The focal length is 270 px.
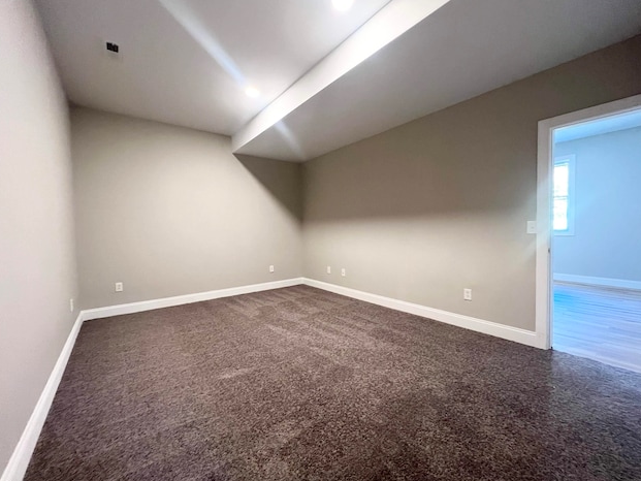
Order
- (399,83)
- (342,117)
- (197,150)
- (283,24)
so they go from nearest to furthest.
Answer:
(283,24) → (399,83) → (342,117) → (197,150)

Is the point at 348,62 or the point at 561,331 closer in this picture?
the point at 348,62

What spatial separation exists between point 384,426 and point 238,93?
3.42m

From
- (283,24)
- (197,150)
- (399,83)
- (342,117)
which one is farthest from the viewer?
(197,150)

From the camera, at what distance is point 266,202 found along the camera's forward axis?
16.6 feet

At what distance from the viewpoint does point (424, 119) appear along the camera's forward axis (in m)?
3.34

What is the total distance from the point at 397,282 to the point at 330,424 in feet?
8.10

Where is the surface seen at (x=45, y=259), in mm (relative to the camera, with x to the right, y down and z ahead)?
(-1899, 130, 1900)

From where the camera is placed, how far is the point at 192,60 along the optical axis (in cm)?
248

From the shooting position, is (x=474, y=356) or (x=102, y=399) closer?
(x=102, y=399)

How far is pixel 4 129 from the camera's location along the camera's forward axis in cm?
128

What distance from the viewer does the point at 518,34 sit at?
1888mm

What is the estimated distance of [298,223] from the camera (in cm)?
554

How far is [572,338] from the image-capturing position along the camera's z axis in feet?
8.78

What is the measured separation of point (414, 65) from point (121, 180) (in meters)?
3.80

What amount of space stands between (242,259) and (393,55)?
3766 mm

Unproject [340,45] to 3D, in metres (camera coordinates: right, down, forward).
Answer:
(0.17, -1.65, 2.30)

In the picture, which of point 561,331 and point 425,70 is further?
point 561,331

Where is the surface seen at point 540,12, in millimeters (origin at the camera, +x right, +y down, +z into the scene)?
(1387, -1437, 1693)

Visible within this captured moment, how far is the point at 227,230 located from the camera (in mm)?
4613

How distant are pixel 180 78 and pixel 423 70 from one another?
238 cm

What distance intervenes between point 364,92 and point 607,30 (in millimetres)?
1757

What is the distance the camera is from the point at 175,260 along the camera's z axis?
163 inches
